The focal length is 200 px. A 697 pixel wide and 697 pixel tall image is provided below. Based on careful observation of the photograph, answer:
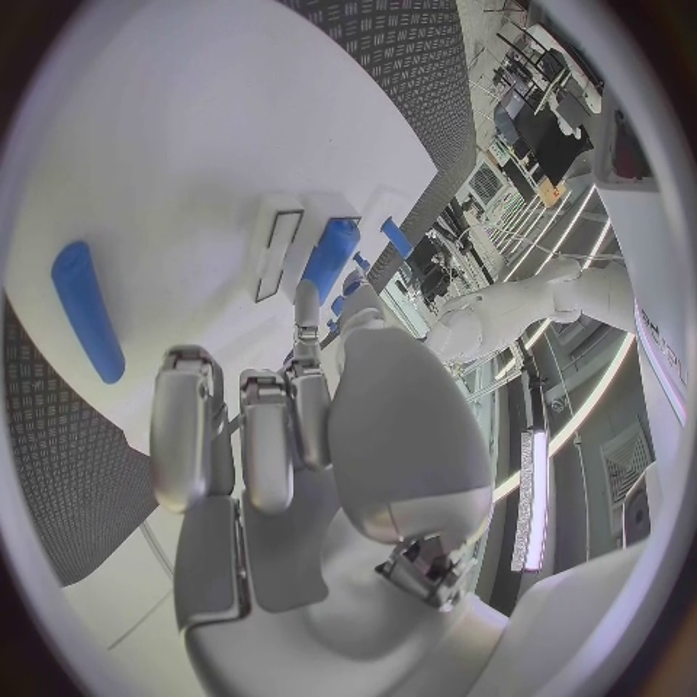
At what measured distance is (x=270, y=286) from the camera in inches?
5.05

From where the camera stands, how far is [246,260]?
10.3 centimetres

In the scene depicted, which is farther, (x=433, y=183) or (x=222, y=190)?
(x=433, y=183)

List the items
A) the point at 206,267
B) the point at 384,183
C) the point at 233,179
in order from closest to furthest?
the point at 233,179, the point at 206,267, the point at 384,183

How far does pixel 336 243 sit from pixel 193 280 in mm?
84

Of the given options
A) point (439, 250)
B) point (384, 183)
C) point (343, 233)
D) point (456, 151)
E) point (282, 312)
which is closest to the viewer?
point (343, 233)

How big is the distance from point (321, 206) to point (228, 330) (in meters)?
0.10

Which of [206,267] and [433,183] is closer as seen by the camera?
[206,267]

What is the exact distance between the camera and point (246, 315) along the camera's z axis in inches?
5.61

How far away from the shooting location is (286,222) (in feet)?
0.30

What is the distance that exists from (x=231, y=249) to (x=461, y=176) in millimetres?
549

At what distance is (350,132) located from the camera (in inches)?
3.42

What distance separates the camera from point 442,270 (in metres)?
1.59

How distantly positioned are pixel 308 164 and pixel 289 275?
6.3cm

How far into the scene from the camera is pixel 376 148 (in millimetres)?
112

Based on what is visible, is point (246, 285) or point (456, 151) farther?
point (456, 151)

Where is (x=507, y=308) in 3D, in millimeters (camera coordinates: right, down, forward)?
(325, -62, 298)

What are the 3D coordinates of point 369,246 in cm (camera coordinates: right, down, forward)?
(3.7, -10.9, 24.7)

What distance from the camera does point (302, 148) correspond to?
76mm

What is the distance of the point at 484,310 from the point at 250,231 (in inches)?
15.46

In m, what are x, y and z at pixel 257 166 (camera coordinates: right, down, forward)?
(-0.037, -0.064, 0.067)

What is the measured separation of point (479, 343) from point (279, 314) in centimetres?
34.6

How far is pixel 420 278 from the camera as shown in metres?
1.71
